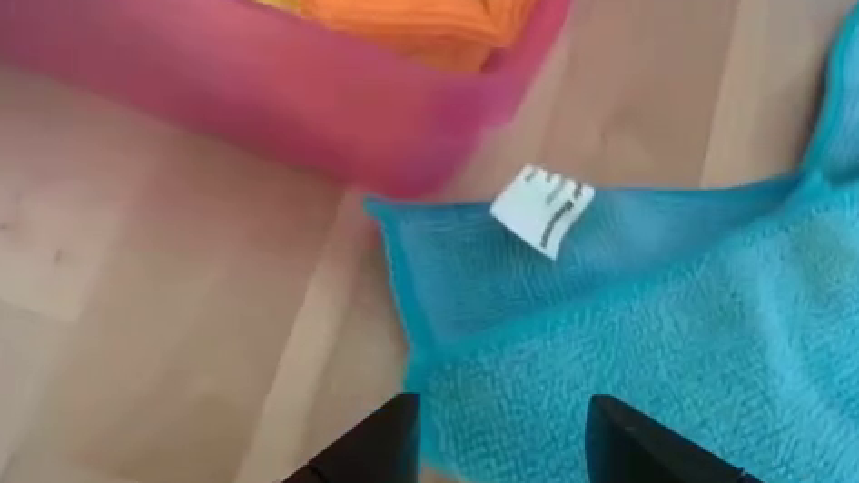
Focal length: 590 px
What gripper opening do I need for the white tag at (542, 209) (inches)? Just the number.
0.8

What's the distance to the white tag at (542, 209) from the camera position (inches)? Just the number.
6.0

